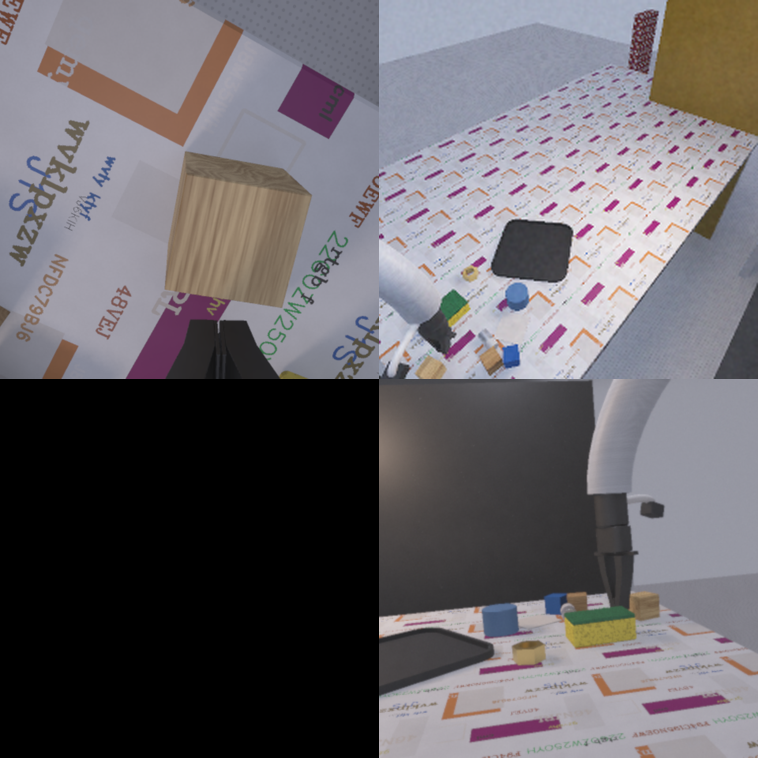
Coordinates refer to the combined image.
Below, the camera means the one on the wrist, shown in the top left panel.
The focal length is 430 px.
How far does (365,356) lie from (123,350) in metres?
0.11

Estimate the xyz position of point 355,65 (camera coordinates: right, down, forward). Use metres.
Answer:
(0.349, -0.262, 0.903)

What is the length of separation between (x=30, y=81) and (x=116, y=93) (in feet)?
0.11

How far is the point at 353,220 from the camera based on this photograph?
0.598ft

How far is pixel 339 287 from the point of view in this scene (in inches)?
7.50

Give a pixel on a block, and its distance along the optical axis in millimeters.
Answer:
(234,230), 139 millimeters

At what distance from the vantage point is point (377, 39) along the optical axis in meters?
0.89

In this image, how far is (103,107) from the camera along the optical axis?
0.552 feet

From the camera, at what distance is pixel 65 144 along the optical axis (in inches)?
6.76

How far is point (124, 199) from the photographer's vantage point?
0.584ft

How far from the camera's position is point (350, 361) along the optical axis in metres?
0.20

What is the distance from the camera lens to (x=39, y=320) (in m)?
0.19

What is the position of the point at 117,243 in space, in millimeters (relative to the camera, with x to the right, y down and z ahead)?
(-31, 23, 183)
